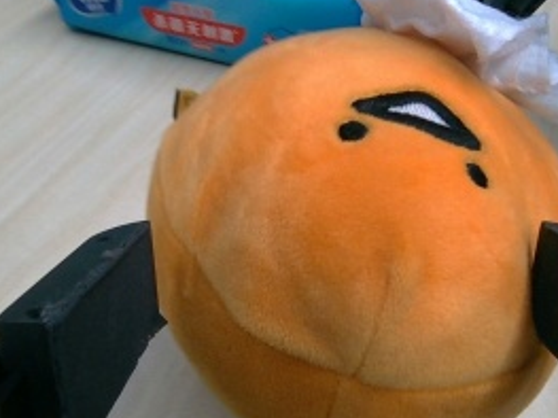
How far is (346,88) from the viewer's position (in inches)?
3.60

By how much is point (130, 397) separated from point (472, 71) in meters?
0.15

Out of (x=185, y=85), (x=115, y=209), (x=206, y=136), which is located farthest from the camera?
(x=185, y=85)

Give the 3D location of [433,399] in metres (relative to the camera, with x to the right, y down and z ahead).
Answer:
(0.027, 0.033, 0.078)

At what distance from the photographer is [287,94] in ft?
0.30

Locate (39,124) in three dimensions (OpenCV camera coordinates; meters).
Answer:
(-0.122, -0.043, 0.240)

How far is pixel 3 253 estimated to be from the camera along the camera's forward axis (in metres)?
0.19

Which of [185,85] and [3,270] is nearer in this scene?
[3,270]

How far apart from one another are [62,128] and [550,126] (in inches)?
10.66

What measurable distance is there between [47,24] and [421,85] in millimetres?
288

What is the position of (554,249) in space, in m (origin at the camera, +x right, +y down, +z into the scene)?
(0.051, 0.008, 0.083)

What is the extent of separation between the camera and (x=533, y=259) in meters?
0.09

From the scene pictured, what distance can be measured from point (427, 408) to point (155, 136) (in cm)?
19.6

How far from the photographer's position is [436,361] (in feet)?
0.25

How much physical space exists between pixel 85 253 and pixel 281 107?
46 mm

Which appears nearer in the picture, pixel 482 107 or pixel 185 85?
pixel 482 107

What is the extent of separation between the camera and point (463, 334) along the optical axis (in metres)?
0.08

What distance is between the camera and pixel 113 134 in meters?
0.24

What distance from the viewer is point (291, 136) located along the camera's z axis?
9.5 cm

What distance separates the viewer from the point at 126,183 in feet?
0.71

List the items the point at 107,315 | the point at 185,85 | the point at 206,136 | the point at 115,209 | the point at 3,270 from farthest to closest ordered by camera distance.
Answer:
the point at 185,85, the point at 115,209, the point at 3,270, the point at 206,136, the point at 107,315

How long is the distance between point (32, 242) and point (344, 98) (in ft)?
0.52
